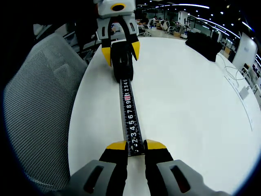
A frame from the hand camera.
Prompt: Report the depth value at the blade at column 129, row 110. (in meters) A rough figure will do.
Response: ~0.14 meters

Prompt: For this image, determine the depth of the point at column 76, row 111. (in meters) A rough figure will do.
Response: ~0.16 meters

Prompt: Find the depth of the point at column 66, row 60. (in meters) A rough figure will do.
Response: ~0.19 meters

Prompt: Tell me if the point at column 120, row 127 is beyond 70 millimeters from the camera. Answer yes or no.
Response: Yes

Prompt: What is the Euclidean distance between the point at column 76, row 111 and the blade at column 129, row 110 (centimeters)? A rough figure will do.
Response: ~12 centimeters

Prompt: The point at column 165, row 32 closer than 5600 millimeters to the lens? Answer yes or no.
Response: Yes

